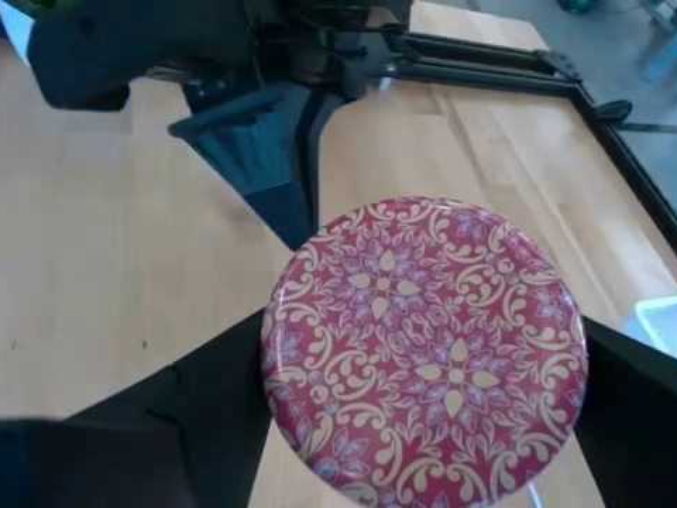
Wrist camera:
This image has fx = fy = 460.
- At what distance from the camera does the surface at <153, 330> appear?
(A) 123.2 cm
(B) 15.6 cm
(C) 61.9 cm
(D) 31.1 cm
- (D) 31.1 cm
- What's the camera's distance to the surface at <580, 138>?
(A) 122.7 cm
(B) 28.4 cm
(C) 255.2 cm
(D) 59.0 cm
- (D) 59.0 cm
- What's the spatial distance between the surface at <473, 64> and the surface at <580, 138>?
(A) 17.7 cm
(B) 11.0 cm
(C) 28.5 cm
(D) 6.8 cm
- (A) 17.7 cm
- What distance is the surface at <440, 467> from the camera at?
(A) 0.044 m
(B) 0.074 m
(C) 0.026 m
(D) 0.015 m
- (B) 0.074 m
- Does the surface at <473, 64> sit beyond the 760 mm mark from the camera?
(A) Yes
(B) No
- (B) No
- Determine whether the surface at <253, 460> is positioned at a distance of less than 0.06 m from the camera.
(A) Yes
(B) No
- (B) No
